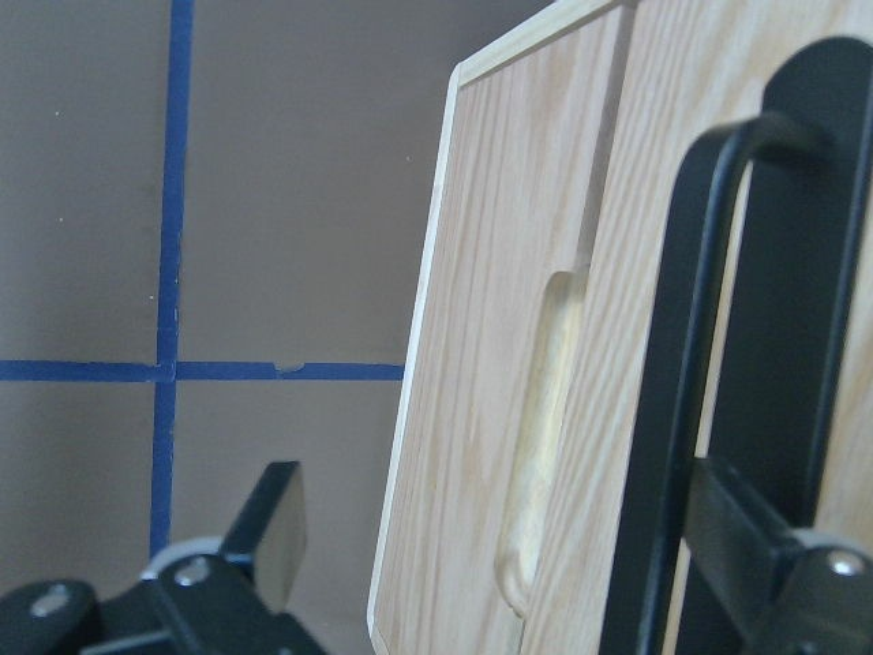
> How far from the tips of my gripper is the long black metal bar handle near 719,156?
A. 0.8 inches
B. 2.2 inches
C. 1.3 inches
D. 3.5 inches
D. 3.5 inches
